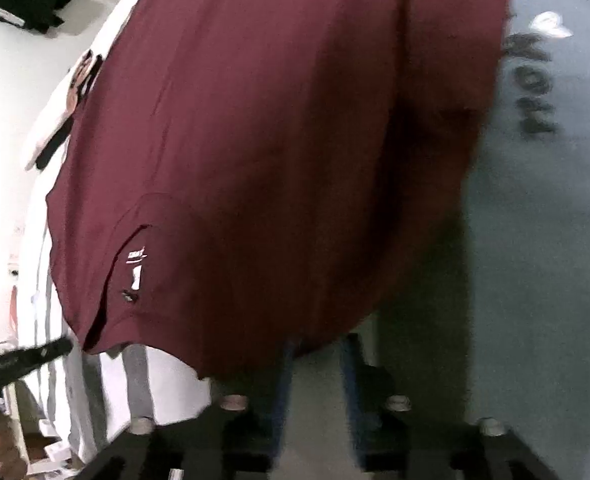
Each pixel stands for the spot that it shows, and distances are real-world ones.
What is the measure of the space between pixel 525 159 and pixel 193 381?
0.720 ft

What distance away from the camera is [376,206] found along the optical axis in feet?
0.367

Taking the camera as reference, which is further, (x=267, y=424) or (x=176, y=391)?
(x=176, y=391)

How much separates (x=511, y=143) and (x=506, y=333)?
82mm

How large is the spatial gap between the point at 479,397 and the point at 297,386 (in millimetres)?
85

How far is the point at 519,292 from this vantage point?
0.099 metres

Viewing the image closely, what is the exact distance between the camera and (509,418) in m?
0.088

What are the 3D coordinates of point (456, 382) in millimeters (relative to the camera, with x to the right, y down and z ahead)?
(65, 58, 104)

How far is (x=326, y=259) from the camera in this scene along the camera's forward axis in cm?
11.5

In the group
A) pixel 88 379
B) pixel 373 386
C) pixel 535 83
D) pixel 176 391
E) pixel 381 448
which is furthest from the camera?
pixel 88 379

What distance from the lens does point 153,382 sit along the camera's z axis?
0.655ft

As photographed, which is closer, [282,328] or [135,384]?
[282,328]

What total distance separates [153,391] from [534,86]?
0.307 meters

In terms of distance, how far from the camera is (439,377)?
0.109m

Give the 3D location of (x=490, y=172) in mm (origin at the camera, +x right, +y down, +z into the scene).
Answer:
(83, -30, 113)

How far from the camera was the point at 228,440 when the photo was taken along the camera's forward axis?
65 mm

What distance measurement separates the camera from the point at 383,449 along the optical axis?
60 mm

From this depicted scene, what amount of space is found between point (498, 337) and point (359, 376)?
0.061m

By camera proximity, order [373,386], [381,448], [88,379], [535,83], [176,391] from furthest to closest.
1. [88,379]
2. [176,391]
3. [535,83]
4. [373,386]
5. [381,448]

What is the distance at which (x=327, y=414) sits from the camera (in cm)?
13.0

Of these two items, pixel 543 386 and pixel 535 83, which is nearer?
pixel 543 386

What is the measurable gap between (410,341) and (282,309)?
5.5 cm

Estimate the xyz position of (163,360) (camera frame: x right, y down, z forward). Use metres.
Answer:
(-0.095, 0.083, 0.196)
